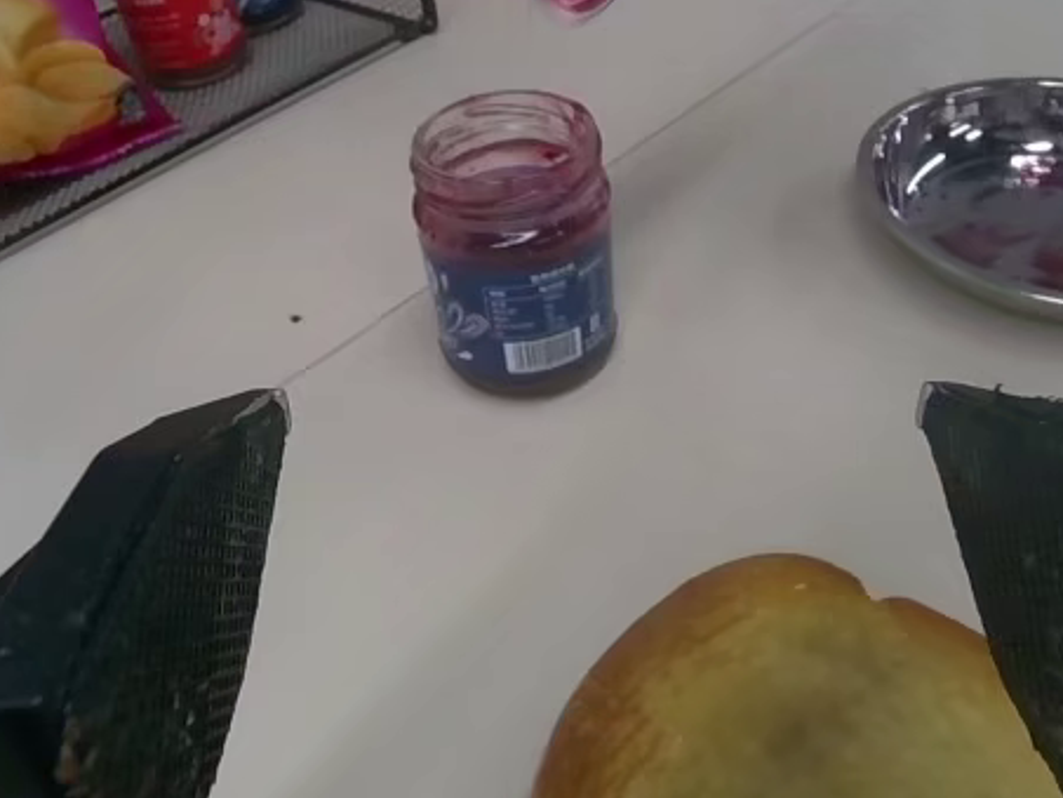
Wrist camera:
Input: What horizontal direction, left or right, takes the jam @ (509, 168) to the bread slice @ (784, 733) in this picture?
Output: Right
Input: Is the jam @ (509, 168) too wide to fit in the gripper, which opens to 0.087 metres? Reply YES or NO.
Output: NO
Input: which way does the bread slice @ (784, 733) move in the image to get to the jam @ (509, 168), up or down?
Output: Up
